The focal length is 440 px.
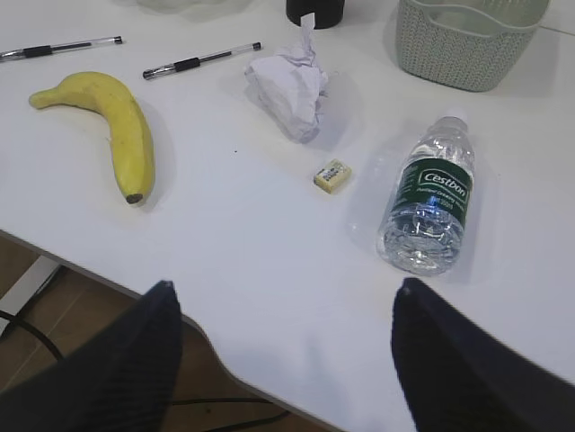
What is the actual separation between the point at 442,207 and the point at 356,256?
0.084m

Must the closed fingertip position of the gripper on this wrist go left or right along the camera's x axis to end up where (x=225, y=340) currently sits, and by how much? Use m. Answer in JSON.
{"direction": "left", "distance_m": 0.047}

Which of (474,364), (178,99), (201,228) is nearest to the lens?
(474,364)

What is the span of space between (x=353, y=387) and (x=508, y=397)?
268 millimetres

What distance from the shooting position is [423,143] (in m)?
0.408

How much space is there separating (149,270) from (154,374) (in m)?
0.283

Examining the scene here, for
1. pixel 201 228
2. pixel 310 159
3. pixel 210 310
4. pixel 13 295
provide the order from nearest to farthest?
pixel 210 310 < pixel 201 228 < pixel 310 159 < pixel 13 295

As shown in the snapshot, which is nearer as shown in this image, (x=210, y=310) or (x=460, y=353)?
(x=460, y=353)

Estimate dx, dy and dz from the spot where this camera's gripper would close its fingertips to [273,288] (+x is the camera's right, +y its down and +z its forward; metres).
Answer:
(-0.012, 0.047, 0.237)

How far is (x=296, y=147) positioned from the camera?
458 mm

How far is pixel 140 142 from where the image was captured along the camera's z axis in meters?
0.405

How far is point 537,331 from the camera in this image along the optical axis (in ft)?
1.124

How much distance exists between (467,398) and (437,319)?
1.9 centimetres

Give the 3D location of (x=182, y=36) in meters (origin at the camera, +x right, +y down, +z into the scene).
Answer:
(-0.138, -0.210, 0.574)

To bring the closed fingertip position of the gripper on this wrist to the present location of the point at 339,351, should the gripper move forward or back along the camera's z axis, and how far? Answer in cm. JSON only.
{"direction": "forward", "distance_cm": 20.7}

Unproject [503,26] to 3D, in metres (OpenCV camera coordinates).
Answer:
(0.214, -0.171, 0.443)

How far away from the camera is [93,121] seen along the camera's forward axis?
471mm

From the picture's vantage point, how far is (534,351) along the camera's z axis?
1.093 feet

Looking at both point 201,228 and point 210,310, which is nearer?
point 210,310

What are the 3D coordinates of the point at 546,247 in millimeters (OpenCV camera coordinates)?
(227, 42, 392)

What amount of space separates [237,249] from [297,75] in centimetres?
17.8

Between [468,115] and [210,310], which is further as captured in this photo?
[468,115]

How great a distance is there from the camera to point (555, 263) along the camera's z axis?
382 millimetres

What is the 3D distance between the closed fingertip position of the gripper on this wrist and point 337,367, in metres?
0.225

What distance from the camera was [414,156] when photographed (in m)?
0.397

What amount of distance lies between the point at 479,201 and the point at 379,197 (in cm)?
9.5

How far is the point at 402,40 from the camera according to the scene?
20.35 inches
